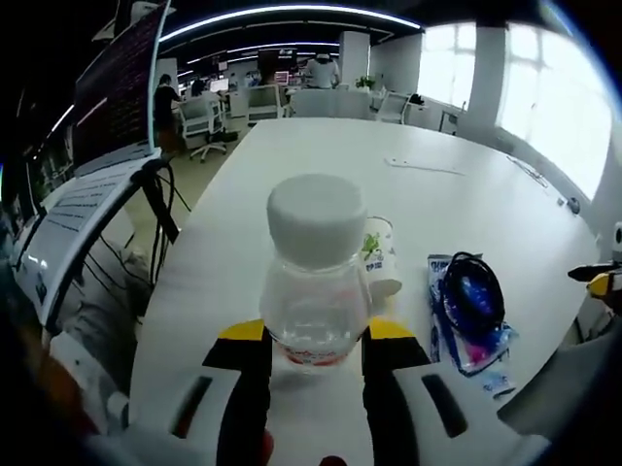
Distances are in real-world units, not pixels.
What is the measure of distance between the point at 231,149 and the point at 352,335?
10.692 ft

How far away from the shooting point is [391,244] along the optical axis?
0.21 m

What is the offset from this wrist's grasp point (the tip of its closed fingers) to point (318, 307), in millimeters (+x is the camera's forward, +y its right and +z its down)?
(-46, 3, -20)

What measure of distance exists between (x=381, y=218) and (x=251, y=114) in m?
2.69

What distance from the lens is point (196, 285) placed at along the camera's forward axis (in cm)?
22.6

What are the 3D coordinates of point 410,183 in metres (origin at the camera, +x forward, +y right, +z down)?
(0.435, 0.218, -0.111)

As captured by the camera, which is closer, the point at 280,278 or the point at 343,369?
the point at 280,278

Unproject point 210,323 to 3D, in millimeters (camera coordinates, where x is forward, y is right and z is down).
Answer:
(191, -120, 104)

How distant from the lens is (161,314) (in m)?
0.19

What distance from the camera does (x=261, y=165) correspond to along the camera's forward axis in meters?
0.48

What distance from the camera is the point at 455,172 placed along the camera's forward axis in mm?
528

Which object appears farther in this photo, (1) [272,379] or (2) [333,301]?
(1) [272,379]

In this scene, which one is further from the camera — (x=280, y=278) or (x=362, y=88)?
(x=362, y=88)

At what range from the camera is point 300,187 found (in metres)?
0.06

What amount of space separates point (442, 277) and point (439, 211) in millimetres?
193

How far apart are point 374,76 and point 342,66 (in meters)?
0.99

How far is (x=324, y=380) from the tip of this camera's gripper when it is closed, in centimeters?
9.5

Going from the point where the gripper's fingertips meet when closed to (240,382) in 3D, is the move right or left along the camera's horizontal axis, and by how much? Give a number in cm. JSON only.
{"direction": "left", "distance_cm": 2.6}

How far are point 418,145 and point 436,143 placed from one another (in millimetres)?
175

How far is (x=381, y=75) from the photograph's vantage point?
14.736ft

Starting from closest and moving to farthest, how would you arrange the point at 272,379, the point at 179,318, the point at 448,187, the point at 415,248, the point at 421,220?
1. the point at 272,379
2. the point at 179,318
3. the point at 415,248
4. the point at 421,220
5. the point at 448,187

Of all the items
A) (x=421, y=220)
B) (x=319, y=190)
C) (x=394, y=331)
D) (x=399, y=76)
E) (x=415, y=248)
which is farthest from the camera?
(x=399, y=76)

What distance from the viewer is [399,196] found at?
39.1 centimetres

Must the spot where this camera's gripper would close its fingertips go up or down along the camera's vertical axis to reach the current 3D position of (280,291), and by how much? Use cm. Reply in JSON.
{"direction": "up", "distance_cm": 2.6}

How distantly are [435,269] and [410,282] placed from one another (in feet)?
0.14

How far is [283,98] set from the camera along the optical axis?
2.29m

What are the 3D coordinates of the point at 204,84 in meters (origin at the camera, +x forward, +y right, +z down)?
(2.022, -1.597, -2.080)
